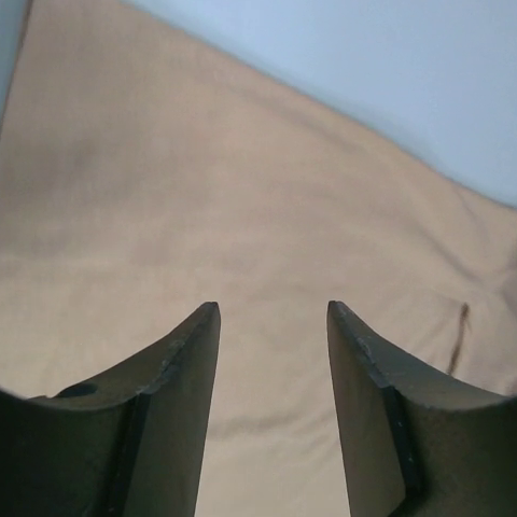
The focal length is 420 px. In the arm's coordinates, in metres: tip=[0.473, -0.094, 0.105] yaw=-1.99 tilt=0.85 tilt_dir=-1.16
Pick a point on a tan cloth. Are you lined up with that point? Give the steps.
Tan cloth: pixel (168, 180)
Going straight down, the gripper lands at: (169, 257)
Error right in the image ≈ 0.002 m
Error up in the image ≈ 0.039 m
Image right, in the arm's axes = (cos(yaw), sin(yaw)) = (cos(-1.99), sin(-1.99)) = (-0.407, -0.913)
Image up, in the arm's axes = (-sin(yaw), cos(yaw)) = (0.913, -0.407)
Move = error right × image right + error up × image up = 0.002 × (-0.407, -0.913) + 0.039 × (0.913, -0.407) = (0.035, -0.018) m
Goal = tip + move = (0.473, -0.094) + (0.035, -0.018) = (0.508, -0.112) m
Distance to move = √(0.035² + (-0.018)²) = 0.039 m
Lined up (within 0.02 m)? 0.039 ≥ 0.02, so no
